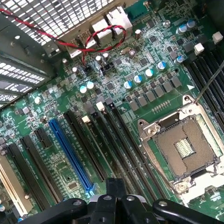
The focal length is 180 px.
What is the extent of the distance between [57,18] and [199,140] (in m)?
0.188

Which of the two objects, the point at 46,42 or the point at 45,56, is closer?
the point at 46,42

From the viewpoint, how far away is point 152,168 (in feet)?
0.697

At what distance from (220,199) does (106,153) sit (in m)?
0.138

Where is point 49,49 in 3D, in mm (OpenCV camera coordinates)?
(-64, -65, 186)

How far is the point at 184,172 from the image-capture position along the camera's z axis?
0.210 m

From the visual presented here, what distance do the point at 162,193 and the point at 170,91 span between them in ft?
0.377

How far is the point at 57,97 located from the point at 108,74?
6.6 centimetres

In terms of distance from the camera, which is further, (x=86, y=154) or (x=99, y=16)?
(x=86, y=154)

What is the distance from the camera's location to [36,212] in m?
0.220

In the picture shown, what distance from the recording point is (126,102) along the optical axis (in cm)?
21.2

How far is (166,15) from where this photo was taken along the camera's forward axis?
8.18 inches

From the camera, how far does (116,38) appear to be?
19.8cm

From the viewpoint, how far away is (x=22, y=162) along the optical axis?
0.212m

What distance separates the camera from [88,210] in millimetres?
93

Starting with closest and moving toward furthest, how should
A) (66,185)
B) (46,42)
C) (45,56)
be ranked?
(46,42)
(45,56)
(66,185)

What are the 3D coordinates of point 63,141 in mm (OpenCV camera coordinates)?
(-55, 33, 206)

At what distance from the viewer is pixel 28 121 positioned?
0.218 metres

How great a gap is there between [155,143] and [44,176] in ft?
0.438

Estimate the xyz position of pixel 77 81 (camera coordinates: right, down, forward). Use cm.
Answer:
(-4.0, -3.6, 21.4)

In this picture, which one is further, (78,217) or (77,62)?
(77,62)

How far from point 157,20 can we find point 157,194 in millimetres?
197

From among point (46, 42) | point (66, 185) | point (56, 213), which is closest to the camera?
point (56, 213)
